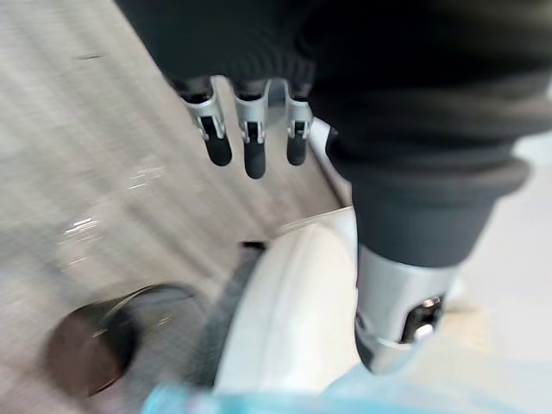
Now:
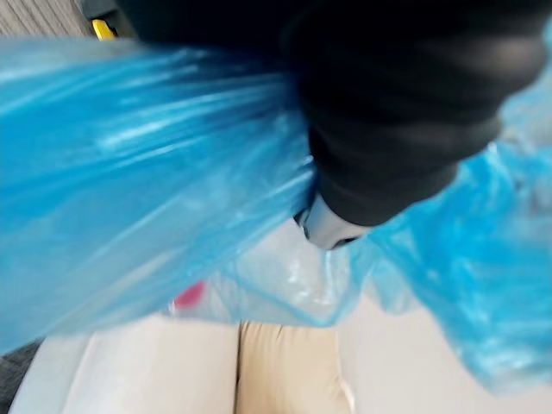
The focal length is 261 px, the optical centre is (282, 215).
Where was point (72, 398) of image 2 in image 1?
[271, 372]
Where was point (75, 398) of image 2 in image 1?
[273, 371]
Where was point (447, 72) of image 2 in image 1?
on the gripper
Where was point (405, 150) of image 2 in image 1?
on the gripper
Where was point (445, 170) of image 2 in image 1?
on the gripper
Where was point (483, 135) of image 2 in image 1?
on the gripper
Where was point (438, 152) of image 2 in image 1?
on the gripper
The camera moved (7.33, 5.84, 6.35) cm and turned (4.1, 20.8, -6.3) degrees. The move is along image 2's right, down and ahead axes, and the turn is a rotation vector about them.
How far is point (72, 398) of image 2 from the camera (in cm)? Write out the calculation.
In image 1: (271, 372)
Lens distortion: small
Corrected for the turn = (271, 372) rotated by (-4.1, -20.8, 6.3) degrees = (145, 409)
Parallax in x = 145 − 72 = 73 px
Pixels from centre = 145 − 282 = -137 px
Depth = (focal length × move right − pixels from centre × move ahead) ÷ parallax = (261 × 7.33 − (-137) × 6.35) ÷ 73 = (1913.13 − (-869.95)) ÷ 73 = 2783.08 ÷ 73 = 38.1 cm
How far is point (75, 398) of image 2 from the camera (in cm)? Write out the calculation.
In image 1: (273, 371)
Lens distortion: small
Corrected for the turn = (273, 371) rotated by (-4.1, -20.8, 6.3) degrees = (148, 407)
Parallax in x = 148 − 75 = 73 px
Pixels from centre = 148 − 282 = -134 px
Depth = (focal length × move right − pixels from centre × move ahead) ÷ parallax = (261 × 7.33 − (-134) × 6.35) ÷ 73 = (1913.13 − (-850.9)) ÷ 73 = 2764.03 ÷ 73 = 37.9 cm
